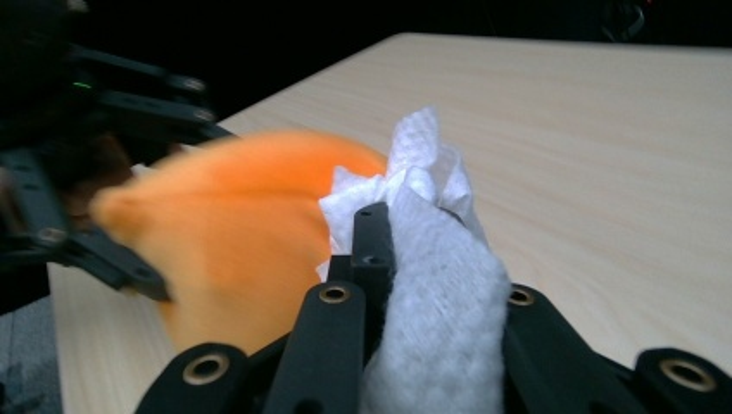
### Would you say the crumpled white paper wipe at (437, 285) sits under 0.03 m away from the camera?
no

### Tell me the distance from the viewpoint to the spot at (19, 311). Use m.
1.395 m, roughly.

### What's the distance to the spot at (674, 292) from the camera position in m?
Its depth is about 0.190 m.

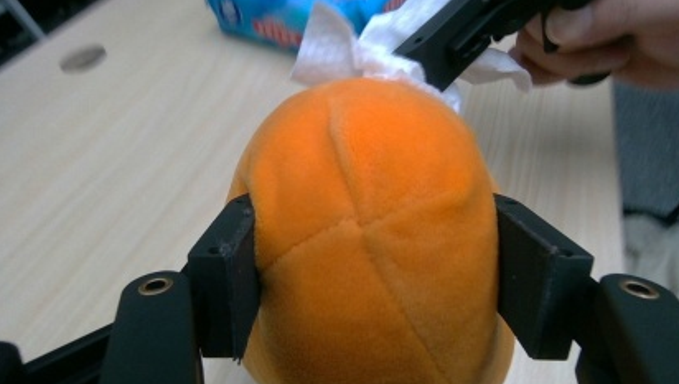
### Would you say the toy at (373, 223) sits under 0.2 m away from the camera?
yes

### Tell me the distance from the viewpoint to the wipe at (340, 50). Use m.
0.126 m, roughly.

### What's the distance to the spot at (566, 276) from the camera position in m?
Its depth is about 0.068 m.

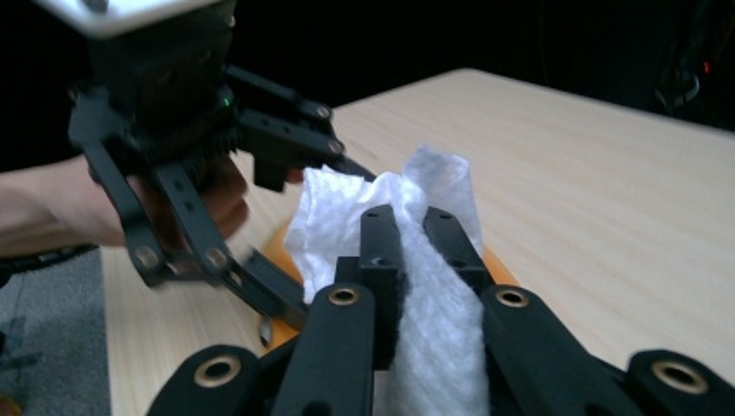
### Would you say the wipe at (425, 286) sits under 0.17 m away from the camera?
yes

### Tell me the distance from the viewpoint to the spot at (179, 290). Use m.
0.292 m, roughly.

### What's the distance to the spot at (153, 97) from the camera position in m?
Its depth is about 0.144 m.

